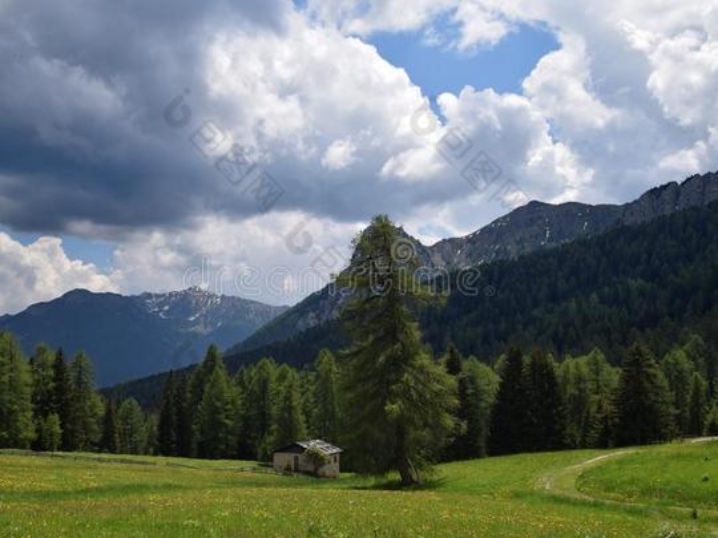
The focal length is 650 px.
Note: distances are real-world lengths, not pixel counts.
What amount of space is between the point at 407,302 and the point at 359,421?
27.3ft

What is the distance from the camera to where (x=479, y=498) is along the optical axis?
31.7 meters

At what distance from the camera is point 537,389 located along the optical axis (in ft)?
249

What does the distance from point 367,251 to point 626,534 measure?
2522 centimetres

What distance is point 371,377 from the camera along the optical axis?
137 feet

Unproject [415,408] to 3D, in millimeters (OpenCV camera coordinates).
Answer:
(3518, 8722, 40823)

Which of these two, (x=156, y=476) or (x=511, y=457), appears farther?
(x=511, y=457)

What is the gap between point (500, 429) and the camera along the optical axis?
76206 mm

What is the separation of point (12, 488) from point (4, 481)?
8.23 feet

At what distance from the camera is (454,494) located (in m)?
33.7

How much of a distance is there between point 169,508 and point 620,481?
2377 cm

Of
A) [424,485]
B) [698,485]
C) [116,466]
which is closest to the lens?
[698,485]

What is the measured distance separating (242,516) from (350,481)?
35.3m

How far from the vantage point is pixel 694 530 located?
1941 cm

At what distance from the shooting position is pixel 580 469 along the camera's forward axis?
41.0 meters

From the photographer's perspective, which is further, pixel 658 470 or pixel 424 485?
pixel 424 485

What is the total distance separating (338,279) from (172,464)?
109ft

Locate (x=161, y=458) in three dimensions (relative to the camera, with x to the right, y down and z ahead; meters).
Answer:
(-22.42, 21.61, 73.55)

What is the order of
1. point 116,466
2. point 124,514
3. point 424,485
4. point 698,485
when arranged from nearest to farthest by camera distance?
point 124,514
point 698,485
point 424,485
point 116,466

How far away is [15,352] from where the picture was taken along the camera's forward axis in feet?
256

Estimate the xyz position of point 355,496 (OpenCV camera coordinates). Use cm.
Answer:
(-16, 1081, 3100)

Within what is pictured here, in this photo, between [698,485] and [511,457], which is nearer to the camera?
[698,485]

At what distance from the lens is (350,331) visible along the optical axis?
4309 cm
